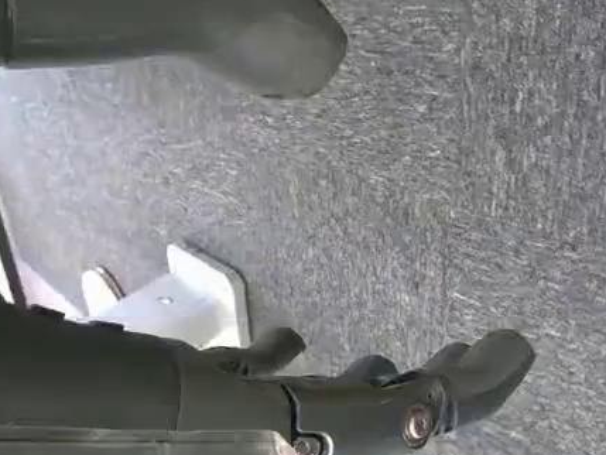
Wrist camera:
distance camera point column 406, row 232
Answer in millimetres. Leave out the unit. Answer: 827
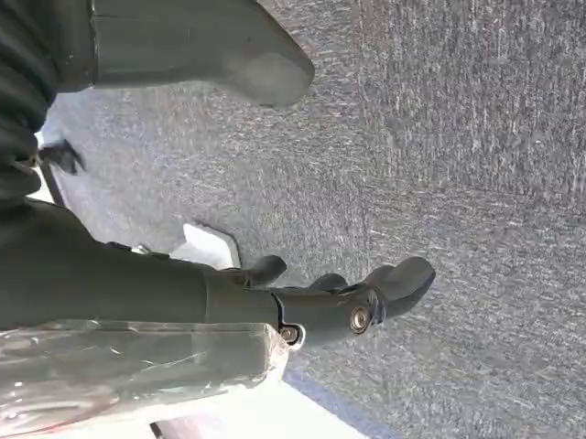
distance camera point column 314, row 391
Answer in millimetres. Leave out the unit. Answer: 1231
